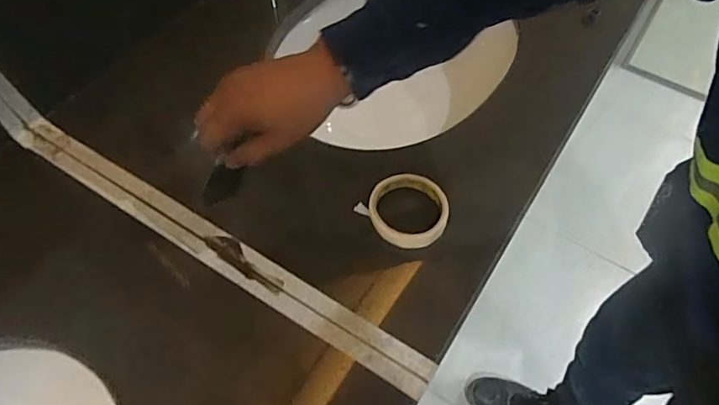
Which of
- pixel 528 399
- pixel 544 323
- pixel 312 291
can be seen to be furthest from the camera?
pixel 544 323

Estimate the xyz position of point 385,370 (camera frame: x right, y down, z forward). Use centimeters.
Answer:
(2.6, 16.7, 47.3)

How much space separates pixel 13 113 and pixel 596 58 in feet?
2.712

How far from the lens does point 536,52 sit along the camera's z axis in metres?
0.767

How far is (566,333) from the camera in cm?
125.9

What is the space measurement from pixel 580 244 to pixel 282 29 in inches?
41.78

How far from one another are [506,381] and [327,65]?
1.053 meters

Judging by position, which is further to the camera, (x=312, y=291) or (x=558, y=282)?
(x=558, y=282)

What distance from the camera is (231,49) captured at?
806 mm

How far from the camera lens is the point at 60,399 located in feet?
2.003

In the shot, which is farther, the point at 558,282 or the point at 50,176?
the point at 558,282

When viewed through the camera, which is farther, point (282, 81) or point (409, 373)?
point (409, 373)

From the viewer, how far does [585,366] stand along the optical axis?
84.7 cm

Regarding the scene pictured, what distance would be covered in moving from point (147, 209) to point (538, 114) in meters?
0.517

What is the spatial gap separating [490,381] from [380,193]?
0.859 metres

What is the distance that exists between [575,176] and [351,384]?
1.103 metres

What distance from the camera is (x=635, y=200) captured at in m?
1.382

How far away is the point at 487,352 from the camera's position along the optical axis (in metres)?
1.267

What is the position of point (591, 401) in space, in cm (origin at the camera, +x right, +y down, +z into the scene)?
(44.2, 37.8, 87.4)

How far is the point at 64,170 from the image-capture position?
618 mm

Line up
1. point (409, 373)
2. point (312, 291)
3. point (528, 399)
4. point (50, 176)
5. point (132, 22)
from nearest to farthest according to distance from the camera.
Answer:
point (409, 373) < point (312, 291) < point (50, 176) < point (132, 22) < point (528, 399)

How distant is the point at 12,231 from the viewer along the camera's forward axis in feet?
1.886

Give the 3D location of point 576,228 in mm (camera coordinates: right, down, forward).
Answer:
(658, 80, 1403)
